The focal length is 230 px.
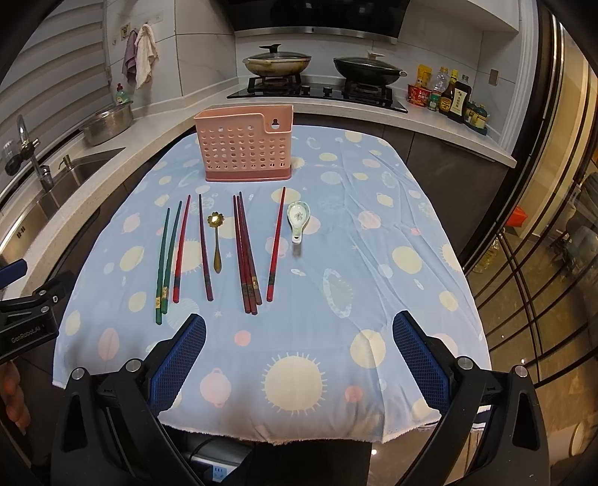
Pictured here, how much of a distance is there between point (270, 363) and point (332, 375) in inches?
2.66

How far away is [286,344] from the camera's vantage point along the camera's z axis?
24.6cm

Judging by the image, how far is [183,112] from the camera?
2.294 feet

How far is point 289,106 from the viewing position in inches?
15.23

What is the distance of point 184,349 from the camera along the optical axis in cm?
8.6

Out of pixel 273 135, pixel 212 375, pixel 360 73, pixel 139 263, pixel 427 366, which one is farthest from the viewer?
pixel 360 73

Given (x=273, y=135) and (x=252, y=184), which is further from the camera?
(x=252, y=184)

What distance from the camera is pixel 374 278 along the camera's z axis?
1.011 ft

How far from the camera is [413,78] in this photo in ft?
3.046

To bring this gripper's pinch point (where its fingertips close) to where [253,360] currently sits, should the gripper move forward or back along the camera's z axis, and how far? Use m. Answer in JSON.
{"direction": "forward", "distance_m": 0.102}

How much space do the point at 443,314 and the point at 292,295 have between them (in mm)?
213

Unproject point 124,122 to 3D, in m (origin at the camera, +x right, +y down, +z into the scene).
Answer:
(-0.720, -0.529, 0.629)

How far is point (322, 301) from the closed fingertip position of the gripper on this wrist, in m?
0.159

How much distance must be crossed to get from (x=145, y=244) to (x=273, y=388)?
1.014 ft

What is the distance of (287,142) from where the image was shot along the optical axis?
0.404m

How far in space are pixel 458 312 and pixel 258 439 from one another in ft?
1.005

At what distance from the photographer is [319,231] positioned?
0.363 metres

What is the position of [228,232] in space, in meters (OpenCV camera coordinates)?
(-0.114, -0.030, 0.356)

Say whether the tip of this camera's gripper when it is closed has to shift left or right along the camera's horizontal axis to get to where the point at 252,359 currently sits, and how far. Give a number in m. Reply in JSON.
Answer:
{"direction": "left", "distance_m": 0.054}

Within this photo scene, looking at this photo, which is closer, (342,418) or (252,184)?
(342,418)

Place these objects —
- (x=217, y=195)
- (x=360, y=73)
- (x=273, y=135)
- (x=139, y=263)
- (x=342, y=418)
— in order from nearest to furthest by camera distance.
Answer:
(x=342, y=418), (x=139, y=263), (x=273, y=135), (x=217, y=195), (x=360, y=73)

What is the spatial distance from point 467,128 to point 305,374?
1.207 metres

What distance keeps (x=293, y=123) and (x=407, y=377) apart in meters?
0.848

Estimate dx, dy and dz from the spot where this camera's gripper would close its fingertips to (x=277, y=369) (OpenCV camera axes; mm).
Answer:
(-26, 91, 96)

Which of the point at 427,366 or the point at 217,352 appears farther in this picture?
the point at 217,352

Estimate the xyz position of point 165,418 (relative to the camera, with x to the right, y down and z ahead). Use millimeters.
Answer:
(-149, 184, 173)

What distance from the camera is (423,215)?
1.336 ft
